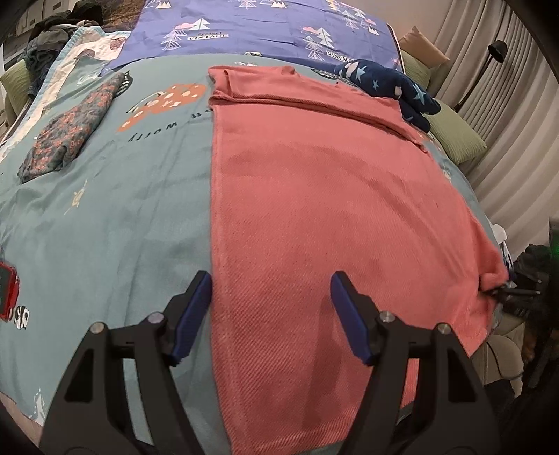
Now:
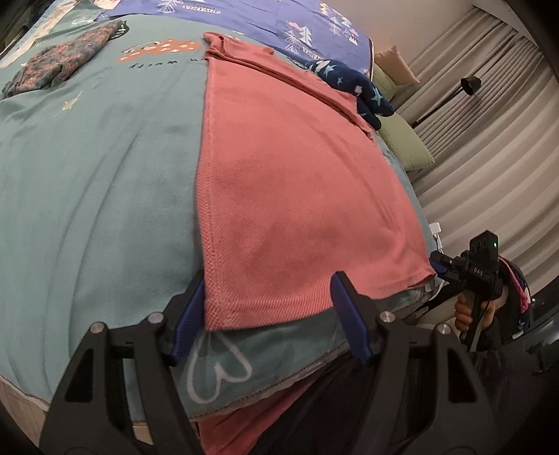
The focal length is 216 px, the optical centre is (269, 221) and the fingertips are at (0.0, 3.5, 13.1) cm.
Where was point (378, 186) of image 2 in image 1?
[444, 230]
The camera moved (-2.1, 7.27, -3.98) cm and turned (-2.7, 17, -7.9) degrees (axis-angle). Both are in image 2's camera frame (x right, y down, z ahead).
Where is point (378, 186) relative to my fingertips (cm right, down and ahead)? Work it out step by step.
Match in image 1: (444, 230)
Lens distortion: too large to triangulate
Depth ≈ 27.5 cm
Right of the camera ≈ 15.5 cm
Down from the camera ≈ -4.8 cm
Offset = (right, down, depth) − fingertips = (15.5, -4.8, 27.5) − (0.0, 3.5, 13.1) = (15.5, -8.3, 14.4) cm
Between the fingers? no
